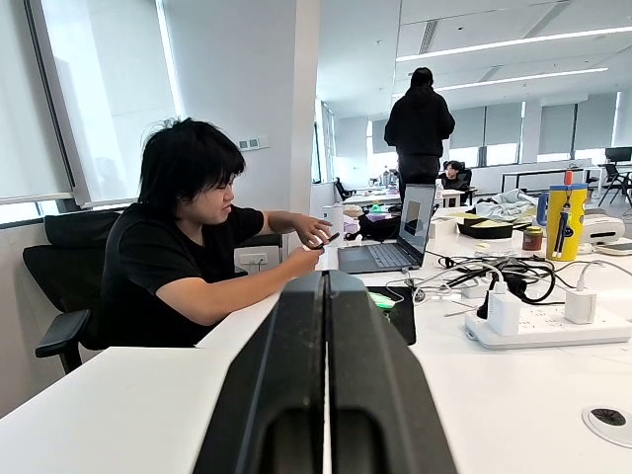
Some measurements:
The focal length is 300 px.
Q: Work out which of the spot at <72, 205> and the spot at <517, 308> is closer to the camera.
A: The spot at <517, 308>
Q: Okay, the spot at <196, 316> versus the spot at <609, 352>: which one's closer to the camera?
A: The spot at <609, 352>
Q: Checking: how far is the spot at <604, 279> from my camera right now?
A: 67.9 cm
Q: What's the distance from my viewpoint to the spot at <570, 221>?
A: 78.8 cm
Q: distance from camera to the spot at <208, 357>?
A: 50.3 cm
